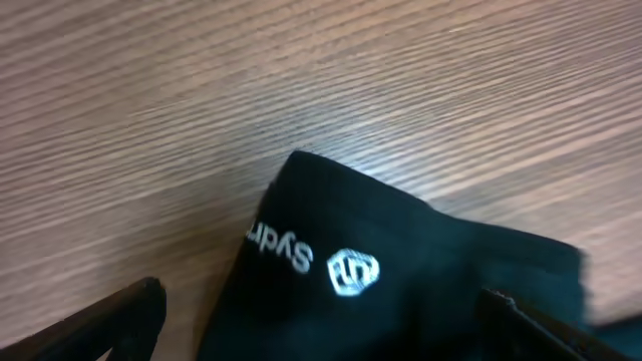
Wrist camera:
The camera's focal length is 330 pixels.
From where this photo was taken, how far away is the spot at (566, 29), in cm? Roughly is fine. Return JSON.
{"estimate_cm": 17}
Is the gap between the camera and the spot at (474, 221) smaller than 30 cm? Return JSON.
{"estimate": true}
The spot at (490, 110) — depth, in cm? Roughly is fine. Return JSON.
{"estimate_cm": 16}
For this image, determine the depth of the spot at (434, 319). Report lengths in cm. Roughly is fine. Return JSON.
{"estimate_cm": 14}
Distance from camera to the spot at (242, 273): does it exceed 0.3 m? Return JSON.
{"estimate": false}
